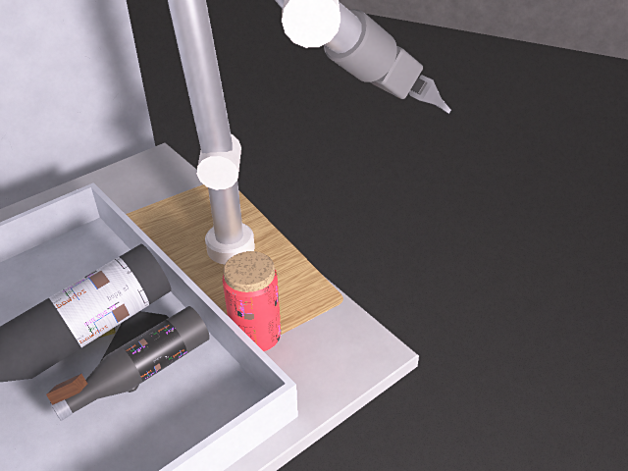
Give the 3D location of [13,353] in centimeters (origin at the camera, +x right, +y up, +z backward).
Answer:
(-41.3, -16.3, -90.1)

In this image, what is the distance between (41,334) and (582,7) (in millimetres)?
3574

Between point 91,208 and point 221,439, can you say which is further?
point 91,208

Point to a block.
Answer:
(67, 389)

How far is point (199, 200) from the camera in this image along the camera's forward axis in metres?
1.300

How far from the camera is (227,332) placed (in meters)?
0.970

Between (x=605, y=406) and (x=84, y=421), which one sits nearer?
(x=84, y=421)

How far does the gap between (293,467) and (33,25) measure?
1.293 m

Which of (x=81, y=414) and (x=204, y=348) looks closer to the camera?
(x=81, y=414)

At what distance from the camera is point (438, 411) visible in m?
1.964

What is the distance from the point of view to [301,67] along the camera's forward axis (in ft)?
11.999

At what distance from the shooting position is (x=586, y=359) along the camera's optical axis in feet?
6.902

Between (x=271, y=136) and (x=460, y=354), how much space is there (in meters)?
1.478

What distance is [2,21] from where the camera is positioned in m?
1.193

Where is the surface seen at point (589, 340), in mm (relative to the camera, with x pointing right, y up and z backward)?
(908, -348, -2161)

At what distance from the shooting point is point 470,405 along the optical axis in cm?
197.8

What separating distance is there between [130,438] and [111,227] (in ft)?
1.501

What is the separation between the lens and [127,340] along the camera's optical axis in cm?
101.8
